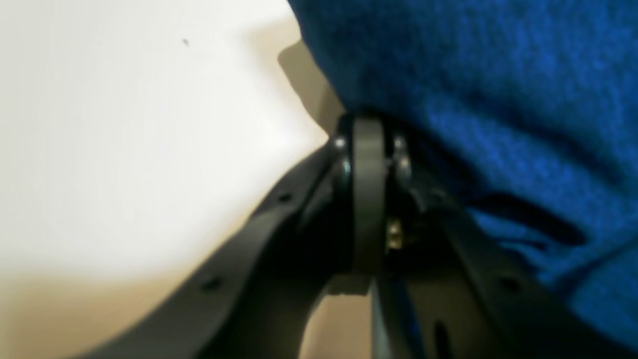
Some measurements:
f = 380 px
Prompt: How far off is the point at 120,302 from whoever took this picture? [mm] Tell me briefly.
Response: From the viewpoint of this photo, the point at 120,302 is 126 millimeters away.

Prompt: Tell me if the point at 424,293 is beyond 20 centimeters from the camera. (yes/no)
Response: no

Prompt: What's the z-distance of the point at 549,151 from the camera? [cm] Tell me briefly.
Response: The point at 549,151 appears at a camera distance of 9.7 centimeters.

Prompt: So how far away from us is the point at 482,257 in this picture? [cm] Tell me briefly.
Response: The distance between the lens and the point at 482,257 is 6.7 centimeters.

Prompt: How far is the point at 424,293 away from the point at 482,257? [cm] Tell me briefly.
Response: The 3D distance between the point at 424,293 and the point at 482,257 comes to 2.3 centimeters.

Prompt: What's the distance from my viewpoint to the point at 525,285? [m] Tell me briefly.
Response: In this image, the depth of the point at 525,285 is roughly 0.061 meters.

